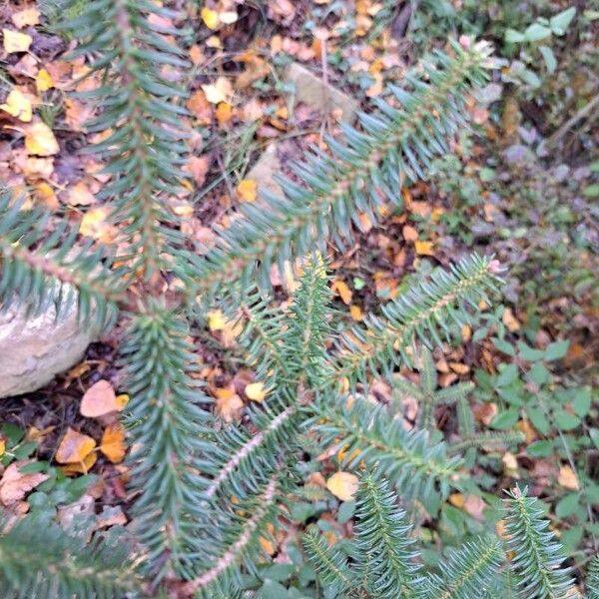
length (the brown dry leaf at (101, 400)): 49 millimetres
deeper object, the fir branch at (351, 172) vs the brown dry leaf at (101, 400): The brown dry leaf
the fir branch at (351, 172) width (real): 47 millimetres
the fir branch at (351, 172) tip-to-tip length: 204 millimetres
